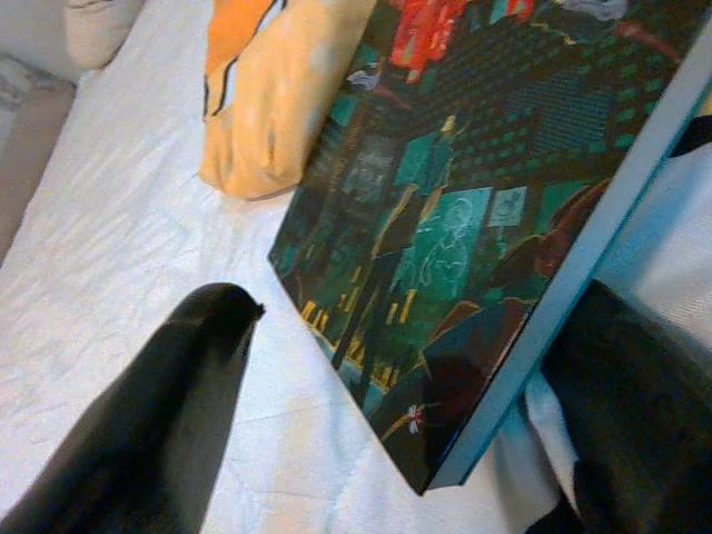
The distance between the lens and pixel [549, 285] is 78 mm.
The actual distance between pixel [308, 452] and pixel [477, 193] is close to 107 mm.
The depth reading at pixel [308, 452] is 155 mm.
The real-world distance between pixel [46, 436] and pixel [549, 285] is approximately 396 mm.
